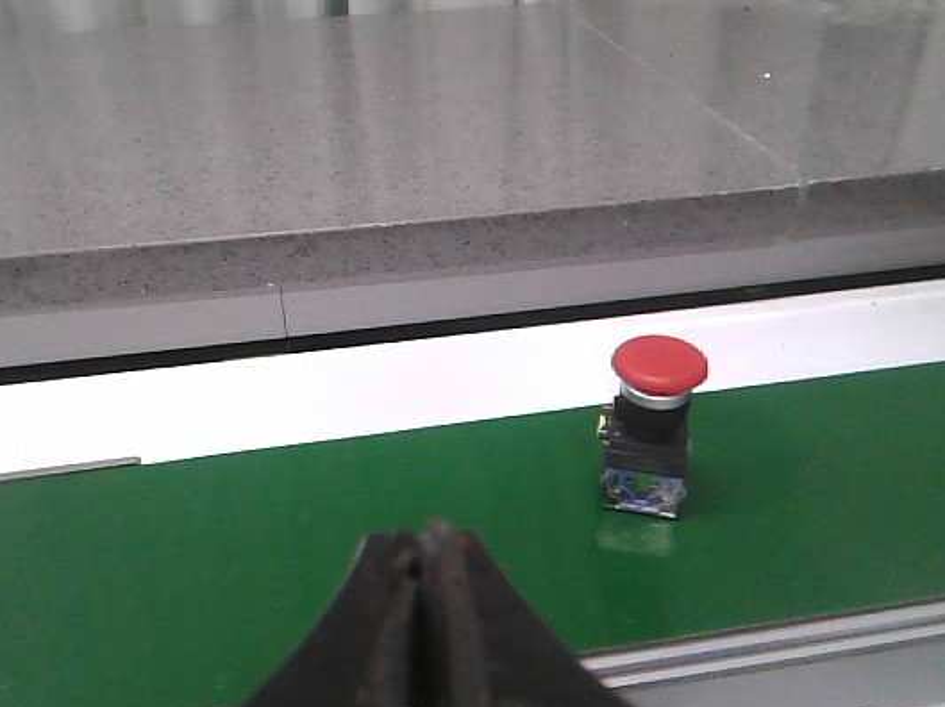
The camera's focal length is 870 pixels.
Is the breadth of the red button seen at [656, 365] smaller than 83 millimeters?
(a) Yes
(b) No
(a) Yes
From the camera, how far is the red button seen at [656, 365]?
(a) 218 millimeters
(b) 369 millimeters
(b) 369 millimeters
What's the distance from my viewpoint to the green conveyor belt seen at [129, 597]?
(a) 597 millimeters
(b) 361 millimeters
(b) 361 millimeters
